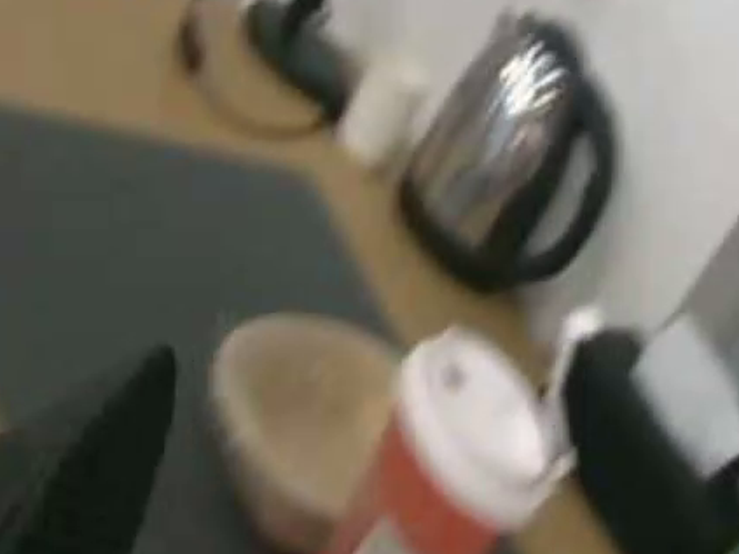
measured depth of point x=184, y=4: 1004 mm
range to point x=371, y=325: 817 mm
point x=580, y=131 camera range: 929 mm
